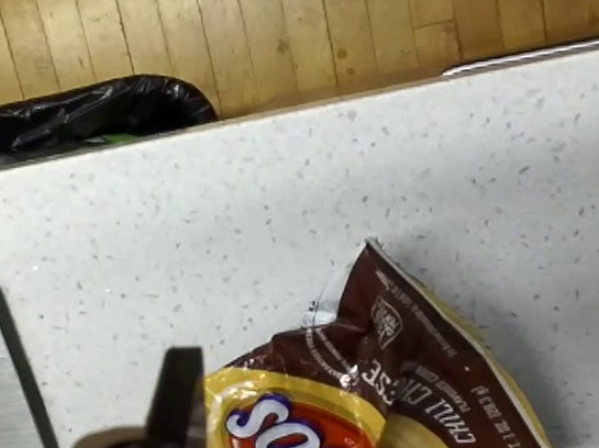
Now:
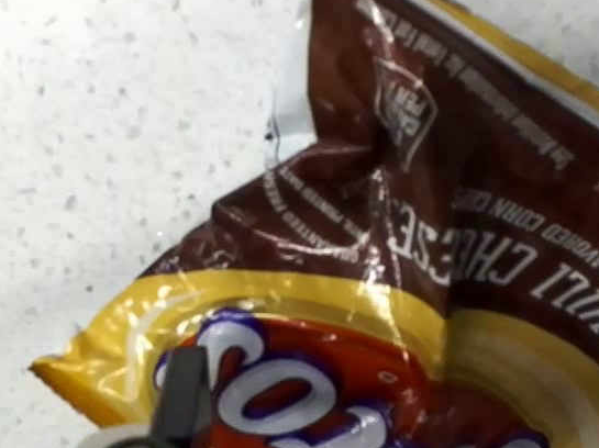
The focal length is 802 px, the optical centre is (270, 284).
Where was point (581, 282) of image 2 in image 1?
[449, 409]
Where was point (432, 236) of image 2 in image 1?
[388, 381]
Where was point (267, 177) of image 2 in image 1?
[308, 330]
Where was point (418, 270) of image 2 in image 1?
[376, 393]
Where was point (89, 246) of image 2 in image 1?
[181, 333]
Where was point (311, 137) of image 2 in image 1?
[334, 316]
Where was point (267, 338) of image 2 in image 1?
[291, 411]
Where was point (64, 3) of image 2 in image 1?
[204, 205]
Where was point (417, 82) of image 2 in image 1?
[396, 313]
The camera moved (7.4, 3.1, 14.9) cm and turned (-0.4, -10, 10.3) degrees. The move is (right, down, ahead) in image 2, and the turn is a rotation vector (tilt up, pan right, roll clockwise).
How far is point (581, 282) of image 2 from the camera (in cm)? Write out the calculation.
Same point in image 1: (449, 409)
Lens distortion: small
Without the rotation = (449, 409) rotated by (0.4, 10, -10.3) degrees = (623, 361)
Shift in y = 361 - 282 = 79 px
Pixels from centre = 361 - 284 = 77 px
Depth = (focal length × move down - pixels from centre × move ahead) / shift = (802 × 3.1 - 77 × 14.9) / 79 = (2486.2 - 1147.3) / 79 = 1338.9 / 79 = 16.9 cm
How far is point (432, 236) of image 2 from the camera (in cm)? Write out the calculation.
Same point in image 1: (388, 381)
Lens distortion: small
Without the rotation = (388, 381) rotated by (0.4, 10, -10.3) degrees = (551, 343)
Shift in x = 551 - 432 = 119 px
Pixels from centre = 551 - 270 = 281 px
Depth = (focal length × move right - pixels from centre × move ahead) / shift = (802 × 7.4 - 281 × 14.9) / 119 = (5934.8 - 4186.9) / 119 = 1747.9 / 119 = 14.7 cm
